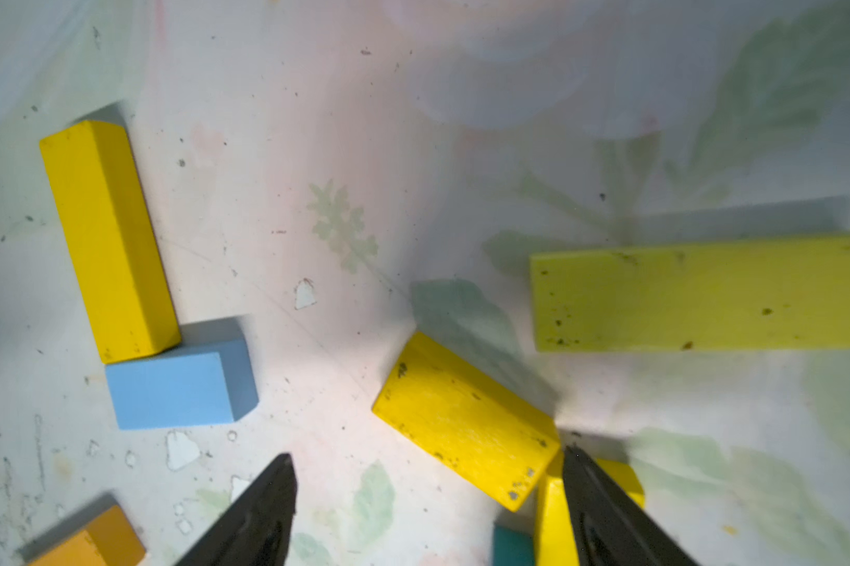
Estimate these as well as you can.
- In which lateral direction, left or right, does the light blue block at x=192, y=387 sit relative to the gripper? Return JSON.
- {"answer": "left"}
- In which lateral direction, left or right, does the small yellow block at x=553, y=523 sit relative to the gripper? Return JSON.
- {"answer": "right"}
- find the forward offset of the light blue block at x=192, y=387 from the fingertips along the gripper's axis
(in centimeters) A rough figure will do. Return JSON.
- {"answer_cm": 4}
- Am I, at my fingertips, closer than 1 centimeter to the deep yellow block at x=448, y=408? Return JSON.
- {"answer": false}
